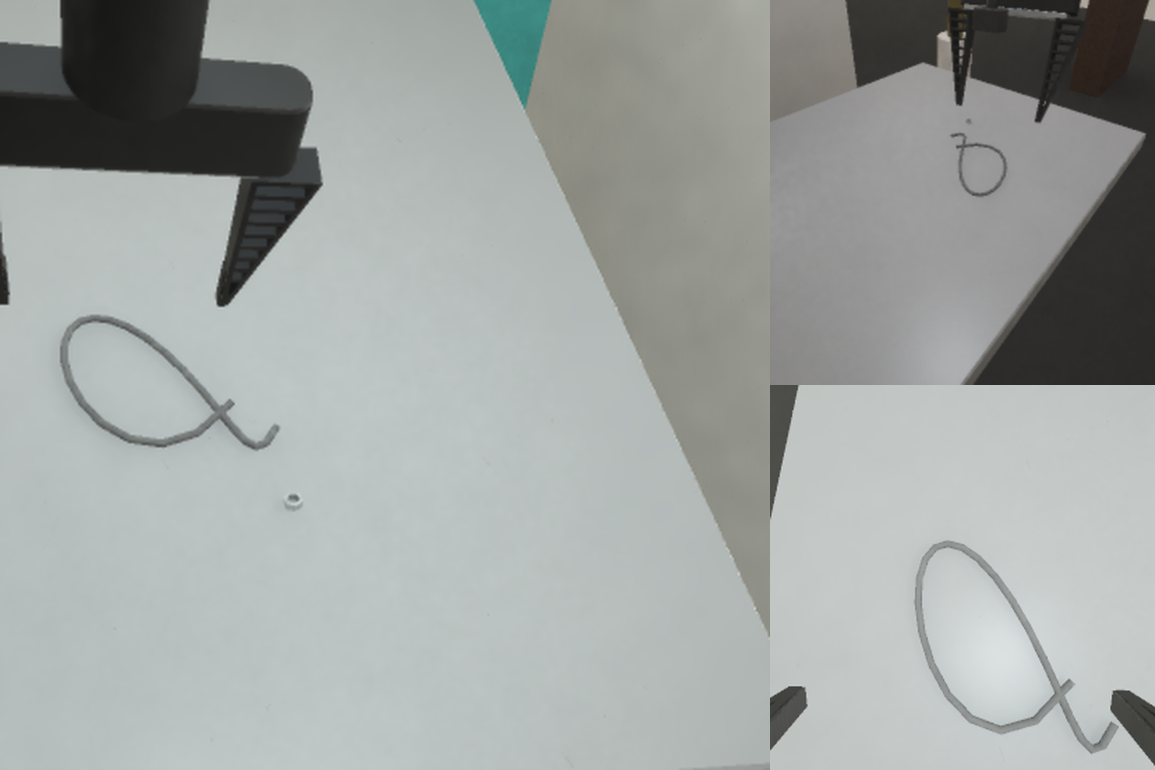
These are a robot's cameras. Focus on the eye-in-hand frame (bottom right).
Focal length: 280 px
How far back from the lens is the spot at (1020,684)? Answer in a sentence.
The spot at (1020,684) sits about 177 mm away.
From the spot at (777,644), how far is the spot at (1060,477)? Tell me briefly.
Around 225 mm, point to point.
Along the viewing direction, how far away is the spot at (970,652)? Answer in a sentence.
I'd estimate 182 mm.
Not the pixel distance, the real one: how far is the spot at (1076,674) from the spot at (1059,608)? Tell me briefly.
Best guess: 42 mm.
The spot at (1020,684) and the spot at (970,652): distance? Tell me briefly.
Roughly 37 mm in a straight line.
